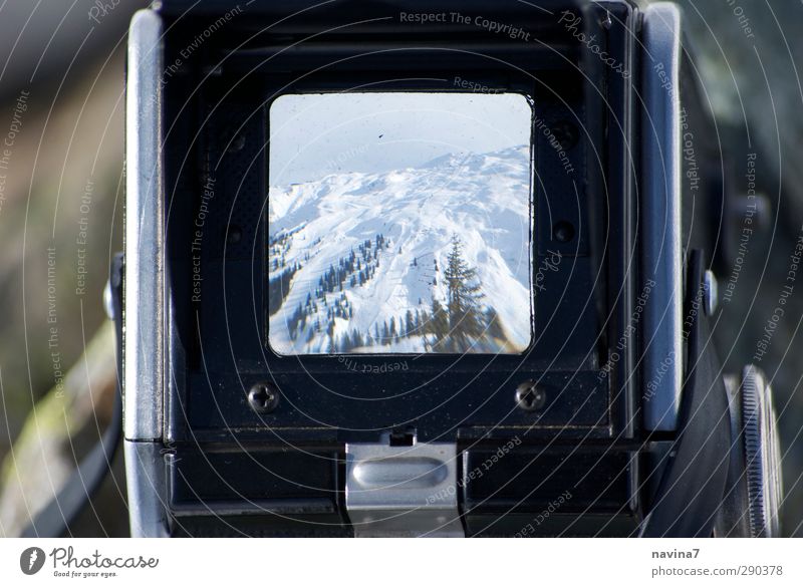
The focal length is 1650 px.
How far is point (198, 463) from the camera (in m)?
0.327
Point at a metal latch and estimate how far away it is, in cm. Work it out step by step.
Position in the image: (403, 490)
Edges: (345, 482), (457, 498)
Size in pixels = √((457 - 345)² + (498 - 482)²) = 113 px
Real size ≈ 2.2 cm
Depth = focal length · real size / size in pixels = 1650 · 2.2 / 113 = 32.1 cm
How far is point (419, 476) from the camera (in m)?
0.321
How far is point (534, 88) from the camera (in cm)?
32.4
